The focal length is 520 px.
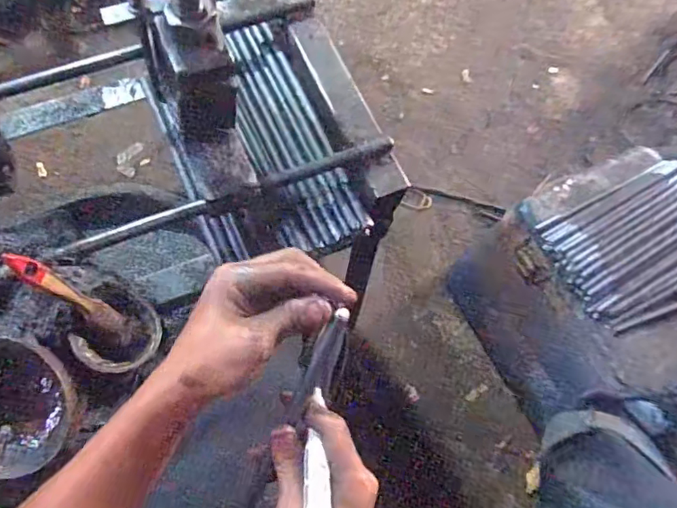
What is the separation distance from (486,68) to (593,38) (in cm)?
40.8

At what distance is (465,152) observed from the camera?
1.540 meters

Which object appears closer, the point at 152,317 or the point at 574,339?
the point at 152,317

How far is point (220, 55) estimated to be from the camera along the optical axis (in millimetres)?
443

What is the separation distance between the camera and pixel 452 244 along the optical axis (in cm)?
137.6

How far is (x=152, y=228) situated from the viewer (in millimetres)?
508

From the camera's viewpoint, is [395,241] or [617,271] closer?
[617,271]

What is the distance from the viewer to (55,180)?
126.2 centimetres

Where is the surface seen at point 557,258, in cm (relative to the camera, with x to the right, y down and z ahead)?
(35.7, 1.1, 95.8)

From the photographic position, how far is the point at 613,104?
1796mm

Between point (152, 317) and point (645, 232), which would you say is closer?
point (152, 317)

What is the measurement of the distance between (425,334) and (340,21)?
94.1 centimetres

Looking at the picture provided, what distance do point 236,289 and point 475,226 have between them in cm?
120.3

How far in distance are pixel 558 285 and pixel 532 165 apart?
68.2 cm

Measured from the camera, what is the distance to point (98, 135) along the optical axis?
129.8 centimetres

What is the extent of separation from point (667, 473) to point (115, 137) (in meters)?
1.312

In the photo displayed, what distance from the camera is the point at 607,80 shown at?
180.0 centimetres

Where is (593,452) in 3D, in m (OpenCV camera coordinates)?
(0.349, 0.281, 0.798)

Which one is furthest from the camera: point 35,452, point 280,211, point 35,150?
point 35,150

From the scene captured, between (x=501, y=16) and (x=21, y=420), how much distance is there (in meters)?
1.732

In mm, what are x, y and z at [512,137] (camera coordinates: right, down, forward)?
(468, -323, 1587)

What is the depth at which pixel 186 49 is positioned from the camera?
0.430 metres

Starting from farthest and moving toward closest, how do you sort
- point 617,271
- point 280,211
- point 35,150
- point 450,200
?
point 450,200, point 35,150, point 617,271, point 280,211
